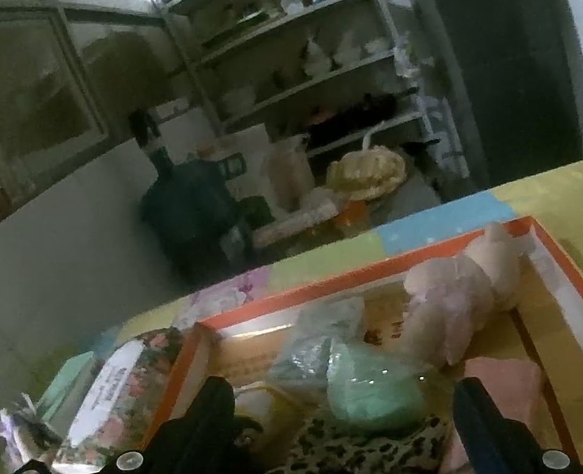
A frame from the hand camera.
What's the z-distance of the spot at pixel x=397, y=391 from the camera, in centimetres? 16 cm
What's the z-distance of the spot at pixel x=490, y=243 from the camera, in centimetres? 20 cm
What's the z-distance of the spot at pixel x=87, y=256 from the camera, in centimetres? 81 cm
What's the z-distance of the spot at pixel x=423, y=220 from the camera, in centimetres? 38 cm
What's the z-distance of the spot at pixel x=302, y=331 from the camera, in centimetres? 26 cm
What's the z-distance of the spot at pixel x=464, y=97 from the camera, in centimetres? 160 cm
